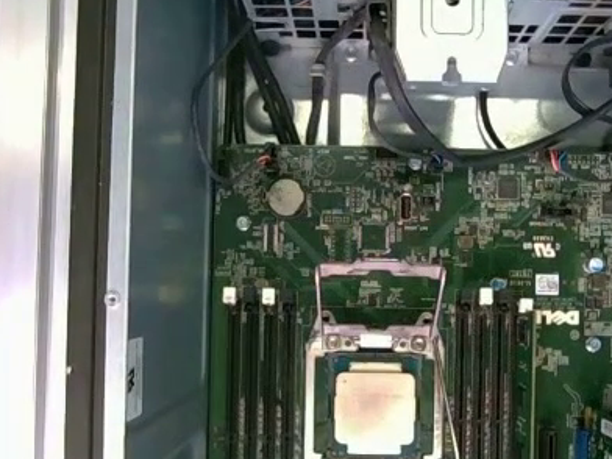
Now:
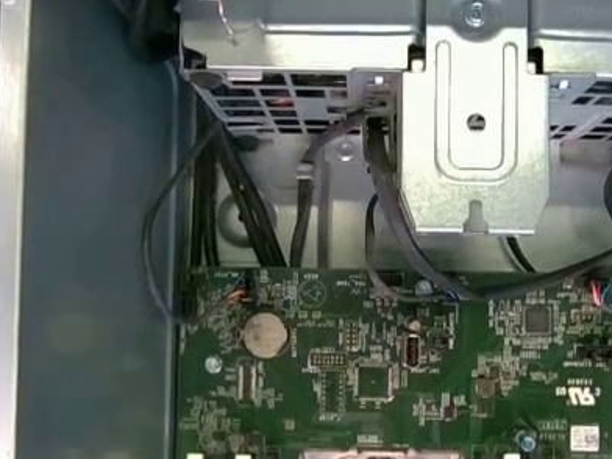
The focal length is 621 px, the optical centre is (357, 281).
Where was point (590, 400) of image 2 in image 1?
[552, 253]
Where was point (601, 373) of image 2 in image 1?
[561, 231]
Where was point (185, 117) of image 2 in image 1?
[219, 24]
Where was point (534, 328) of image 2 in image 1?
[505, 194]
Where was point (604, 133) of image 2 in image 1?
[562, 34]
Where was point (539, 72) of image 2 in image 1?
out of view
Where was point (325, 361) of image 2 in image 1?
[334, 220]
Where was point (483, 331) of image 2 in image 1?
[463, 197]
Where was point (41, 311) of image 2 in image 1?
[138, 106]
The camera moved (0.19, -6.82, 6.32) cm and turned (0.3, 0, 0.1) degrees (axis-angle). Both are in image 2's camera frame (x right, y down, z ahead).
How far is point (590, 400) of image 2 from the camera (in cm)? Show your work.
Same point in image 1: (552, 253)
Lens distortion: small
Corrected for the turn = (552, 253) rotated by (-0.3, 0, -0.1) degrees = (552, 256)
Parallax in y = 256 − 400 = -144 px
Pixels from centre = 256 − 281 = -25 px
Depth = (focal length × move down − pixels from centre × move ahead) ÷ parallax = (621 × (-6.82) − (-25) × 6.32) ÷ (-144) = (-4235.22 − (-158)) ÷ (-144) = -4077.22 ÷ (-144) = 28.3 cm
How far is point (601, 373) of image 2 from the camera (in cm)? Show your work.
Same point in image 1: (561, 231)
Lens distortion: small
Corrected for the turn = (561, 231) rotated by (-0.3, 0, -0.1) degrees = (561, 234)
Parallax in y = 234 − 373 = -139 px
Pixels from centre = 234 − 281 = -47 px
Depth = (focal length × move down − pixels from centre × move ahead) ÷ parallax = (621 × (-6.82) − (-47) × 6.32) ÷ (-139) = (-4235.22 − (-297.04)) ÷ (-139) = -3938.18 ÷ (-139) = 28.3 cm
